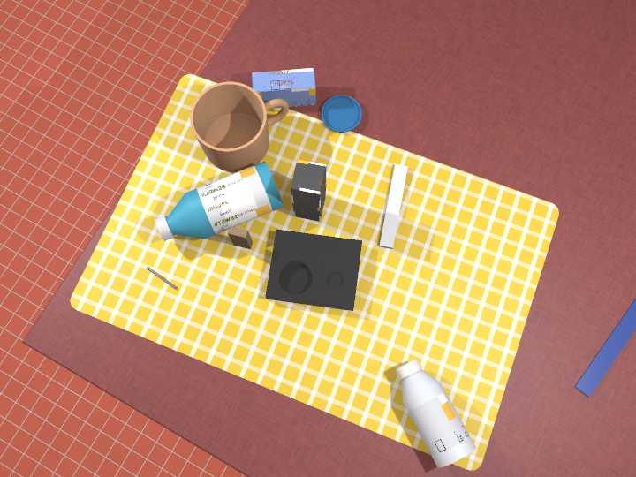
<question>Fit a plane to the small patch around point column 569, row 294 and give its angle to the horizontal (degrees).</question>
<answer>0 deg</answer>
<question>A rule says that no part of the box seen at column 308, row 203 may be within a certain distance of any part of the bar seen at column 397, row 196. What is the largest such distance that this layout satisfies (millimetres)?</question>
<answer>82 millimeters</answer>
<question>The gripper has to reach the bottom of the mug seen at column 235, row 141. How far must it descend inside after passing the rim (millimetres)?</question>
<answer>74 millimeters</answer>
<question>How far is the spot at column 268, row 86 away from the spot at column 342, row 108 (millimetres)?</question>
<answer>109 millimeters</answer>
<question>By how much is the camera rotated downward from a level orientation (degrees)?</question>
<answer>74 deg</answer>
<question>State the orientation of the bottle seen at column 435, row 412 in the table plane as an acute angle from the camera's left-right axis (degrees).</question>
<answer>63 deg</answer>
